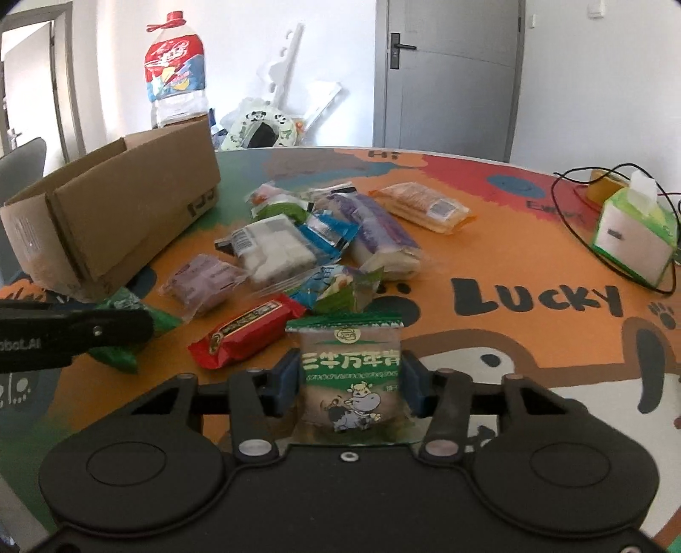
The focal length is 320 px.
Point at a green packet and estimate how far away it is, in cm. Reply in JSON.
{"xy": [351, 352], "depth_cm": 12.7}
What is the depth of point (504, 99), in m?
1.548
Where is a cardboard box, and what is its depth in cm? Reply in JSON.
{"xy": [88, 225], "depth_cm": 16.6}
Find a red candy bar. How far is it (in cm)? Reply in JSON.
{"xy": [239, 338], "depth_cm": 16.3}
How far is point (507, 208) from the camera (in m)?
0.350
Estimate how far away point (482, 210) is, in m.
0.339
